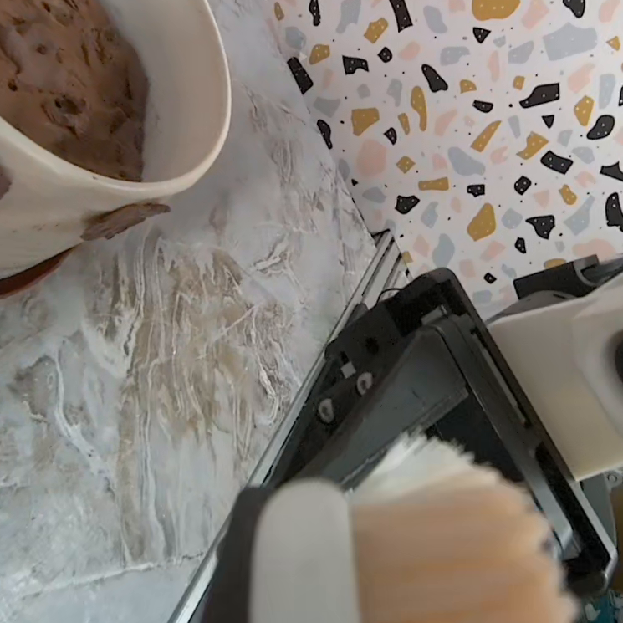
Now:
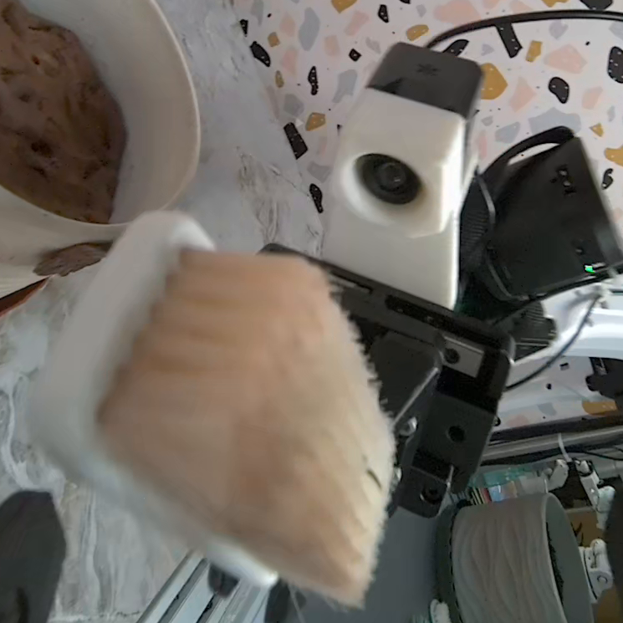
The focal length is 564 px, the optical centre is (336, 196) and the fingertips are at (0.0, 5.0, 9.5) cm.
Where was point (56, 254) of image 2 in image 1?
[102, 218]
